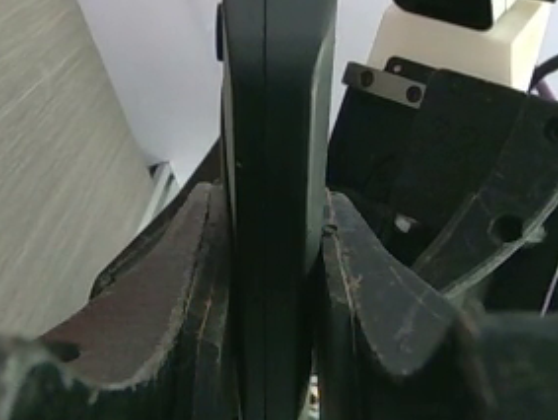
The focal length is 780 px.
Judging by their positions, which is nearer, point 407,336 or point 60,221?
point 407,336

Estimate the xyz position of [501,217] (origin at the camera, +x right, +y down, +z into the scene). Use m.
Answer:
(0.061, 0.002, 0.212)

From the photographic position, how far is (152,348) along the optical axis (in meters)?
0.076

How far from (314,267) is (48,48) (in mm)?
514

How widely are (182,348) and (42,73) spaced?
51.2cm

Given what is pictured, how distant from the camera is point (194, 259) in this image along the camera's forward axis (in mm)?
105

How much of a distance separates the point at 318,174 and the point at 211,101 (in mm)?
674

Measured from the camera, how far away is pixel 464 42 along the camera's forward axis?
0.263m

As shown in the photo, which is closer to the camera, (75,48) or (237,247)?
(237,247)

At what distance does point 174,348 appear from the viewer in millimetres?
75

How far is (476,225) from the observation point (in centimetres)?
21.2

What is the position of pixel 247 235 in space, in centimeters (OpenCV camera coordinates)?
(-0.4, 0.3, 9.8)

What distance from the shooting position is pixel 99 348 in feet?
0.247

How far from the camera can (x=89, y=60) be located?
25.62 inches

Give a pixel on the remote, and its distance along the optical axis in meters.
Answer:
(275,70), 0.083 meters

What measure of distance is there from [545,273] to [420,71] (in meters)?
0.084

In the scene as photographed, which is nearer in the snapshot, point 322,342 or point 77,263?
point 322,342

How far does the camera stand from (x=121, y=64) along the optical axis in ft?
2.431
